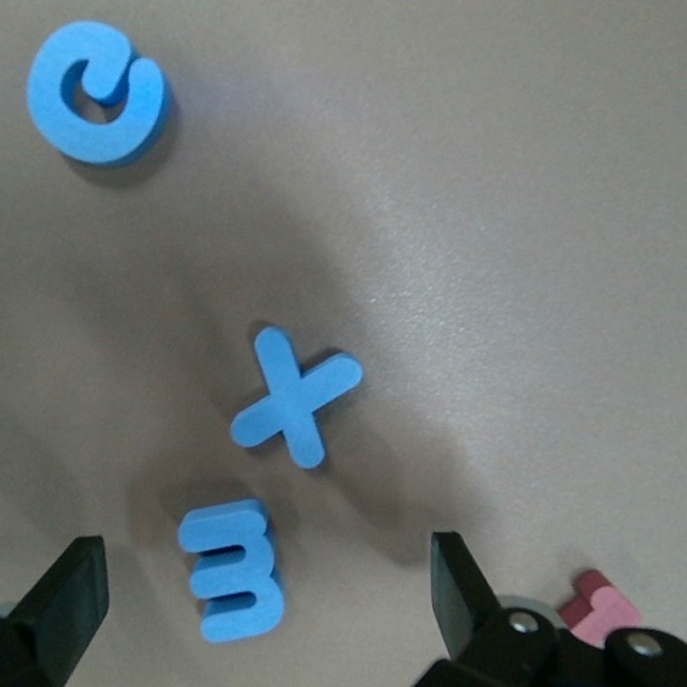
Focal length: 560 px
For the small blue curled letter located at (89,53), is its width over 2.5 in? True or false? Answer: False
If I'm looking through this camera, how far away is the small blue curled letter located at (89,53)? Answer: Close to 12.9 cm.
